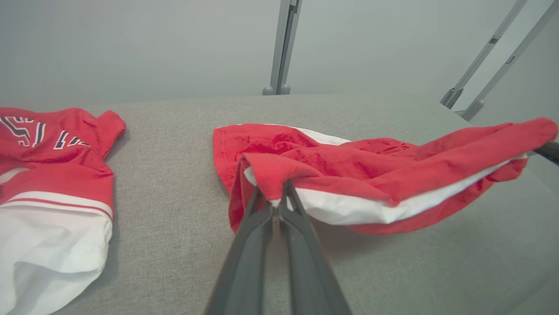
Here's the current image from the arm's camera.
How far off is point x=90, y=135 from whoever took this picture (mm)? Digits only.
281
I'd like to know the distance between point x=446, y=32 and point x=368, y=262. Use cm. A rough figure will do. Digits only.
104
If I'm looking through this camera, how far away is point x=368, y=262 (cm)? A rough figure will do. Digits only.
25
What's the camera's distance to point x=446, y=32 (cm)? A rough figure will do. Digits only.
82
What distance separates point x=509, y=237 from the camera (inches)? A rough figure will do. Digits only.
12
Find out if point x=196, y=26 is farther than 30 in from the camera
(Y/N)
N
